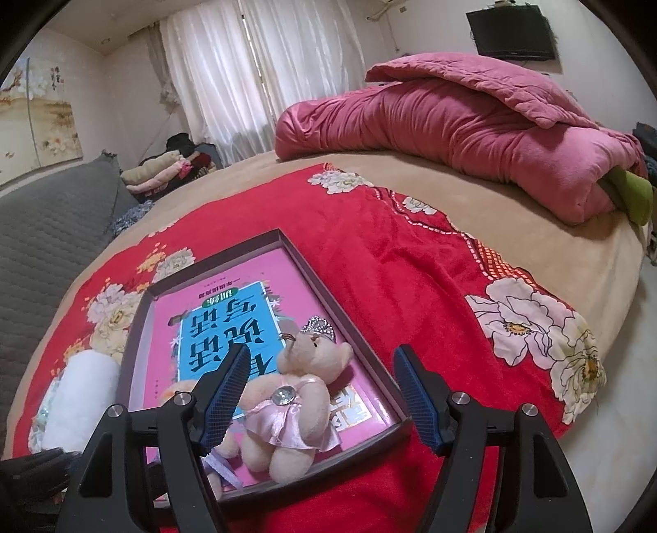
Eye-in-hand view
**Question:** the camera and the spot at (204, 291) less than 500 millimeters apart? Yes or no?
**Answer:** yes

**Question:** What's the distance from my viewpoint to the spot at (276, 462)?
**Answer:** about 114 millimeters

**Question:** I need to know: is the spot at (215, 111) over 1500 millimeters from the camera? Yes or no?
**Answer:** yes

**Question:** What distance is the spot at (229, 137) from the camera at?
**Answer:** about 2295 millimeters

